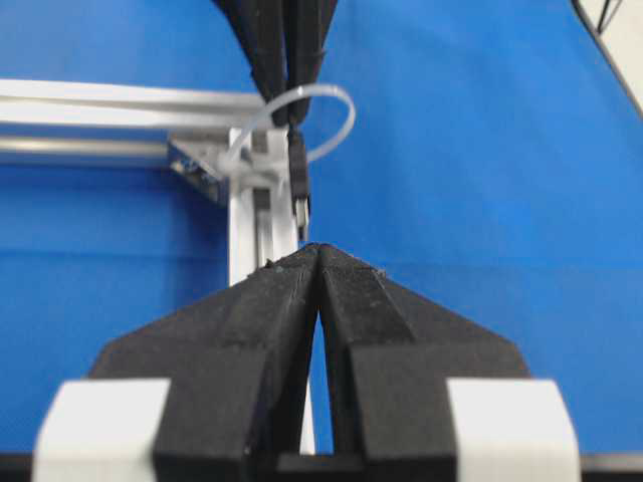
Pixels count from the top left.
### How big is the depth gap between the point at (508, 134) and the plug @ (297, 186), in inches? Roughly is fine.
6

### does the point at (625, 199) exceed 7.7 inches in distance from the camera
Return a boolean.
true

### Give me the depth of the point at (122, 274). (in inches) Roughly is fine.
11

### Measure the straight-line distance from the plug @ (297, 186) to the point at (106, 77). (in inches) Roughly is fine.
7

